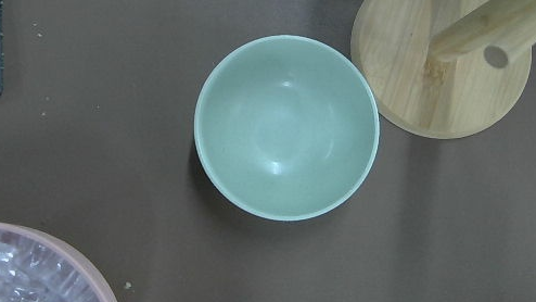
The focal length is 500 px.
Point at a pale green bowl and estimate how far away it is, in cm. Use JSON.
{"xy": [286, 124], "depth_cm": 41.3}
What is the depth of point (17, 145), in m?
0.420
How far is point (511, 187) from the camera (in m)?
0.414
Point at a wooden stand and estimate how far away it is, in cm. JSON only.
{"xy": [444, 35], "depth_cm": 38.8}
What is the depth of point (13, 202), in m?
0.413
